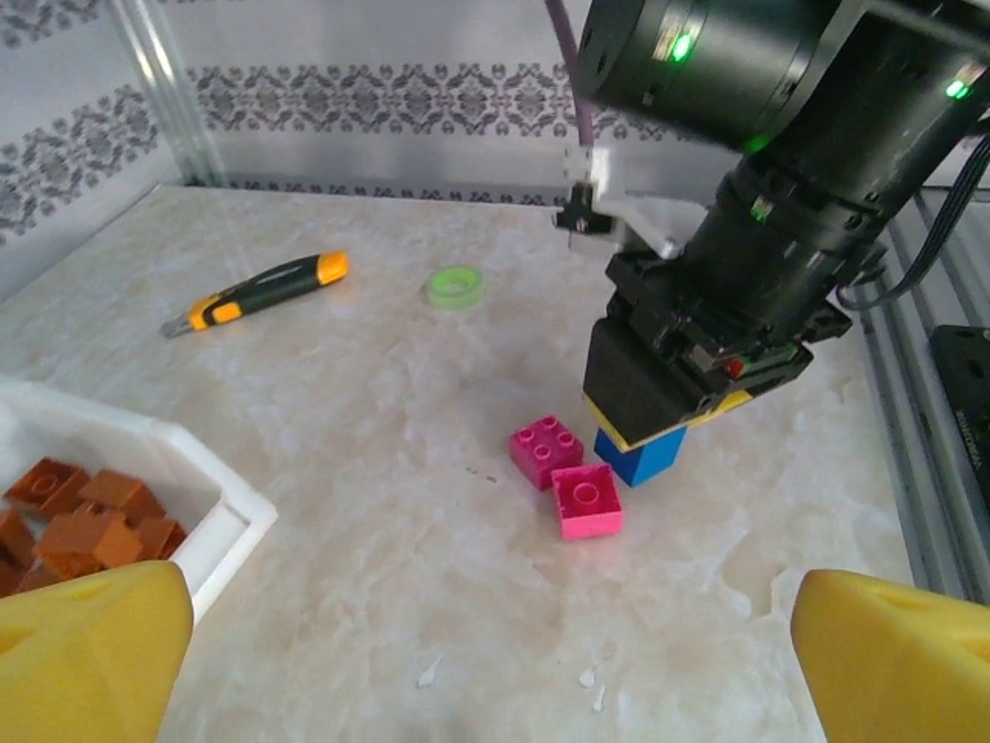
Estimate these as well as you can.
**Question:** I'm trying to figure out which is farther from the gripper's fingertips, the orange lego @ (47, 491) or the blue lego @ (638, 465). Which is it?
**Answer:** orange lego

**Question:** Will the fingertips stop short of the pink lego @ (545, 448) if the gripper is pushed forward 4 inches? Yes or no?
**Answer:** Yes

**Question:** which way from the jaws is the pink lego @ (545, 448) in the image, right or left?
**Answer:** right

